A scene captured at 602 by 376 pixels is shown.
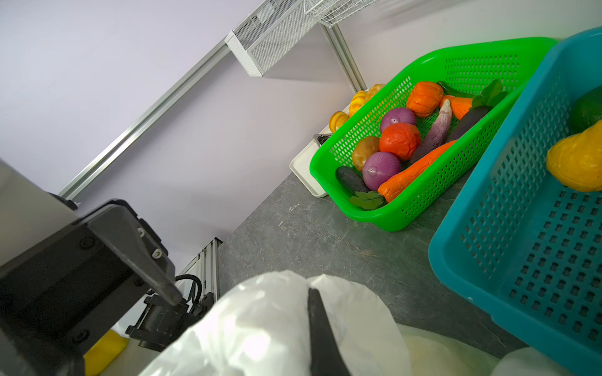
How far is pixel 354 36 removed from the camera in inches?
24.93

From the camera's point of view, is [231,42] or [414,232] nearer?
[414,232]

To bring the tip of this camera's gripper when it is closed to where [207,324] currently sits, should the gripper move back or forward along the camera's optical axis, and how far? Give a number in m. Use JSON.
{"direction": "back", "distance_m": 0.019}

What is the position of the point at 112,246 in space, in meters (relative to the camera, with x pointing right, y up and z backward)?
(-0.117, -0.037, -0.129)

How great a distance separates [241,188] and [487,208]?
643mm

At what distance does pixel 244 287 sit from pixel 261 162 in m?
0.66

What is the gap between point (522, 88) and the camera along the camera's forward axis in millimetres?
271

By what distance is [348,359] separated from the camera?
0.08 metres

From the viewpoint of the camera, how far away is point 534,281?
0.23 meters

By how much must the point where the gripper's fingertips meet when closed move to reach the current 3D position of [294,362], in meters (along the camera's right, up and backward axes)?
(-0.002, 0.003, 0.036)

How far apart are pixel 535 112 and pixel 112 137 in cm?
83.6

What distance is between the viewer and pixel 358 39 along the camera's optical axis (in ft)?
2.06

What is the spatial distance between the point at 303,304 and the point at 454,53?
531mm

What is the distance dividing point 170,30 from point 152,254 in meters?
0.59

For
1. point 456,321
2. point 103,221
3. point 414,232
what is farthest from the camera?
point 414,232

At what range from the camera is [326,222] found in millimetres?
478

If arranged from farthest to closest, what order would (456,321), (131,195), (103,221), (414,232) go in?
1. (131,195)
2. (414,232)
3. (456,321)
4. (103,221)

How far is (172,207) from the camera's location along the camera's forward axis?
2.167ft

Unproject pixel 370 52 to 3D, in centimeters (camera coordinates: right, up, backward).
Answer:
(19.5, 35.7, -62.5)

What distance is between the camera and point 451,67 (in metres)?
0.44

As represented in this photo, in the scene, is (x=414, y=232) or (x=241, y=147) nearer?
(x=414, y=232)

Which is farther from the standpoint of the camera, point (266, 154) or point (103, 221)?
point (266, 154)

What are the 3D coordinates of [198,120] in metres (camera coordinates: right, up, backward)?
(-0.304, 0.164, -0.610)

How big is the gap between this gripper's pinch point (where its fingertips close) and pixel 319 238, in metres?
0.37

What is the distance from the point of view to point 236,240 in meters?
0.67

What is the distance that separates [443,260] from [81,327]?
0.29 m

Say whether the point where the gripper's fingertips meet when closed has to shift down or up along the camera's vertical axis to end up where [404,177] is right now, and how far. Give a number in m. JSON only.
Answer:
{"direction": "up", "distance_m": 0.056}
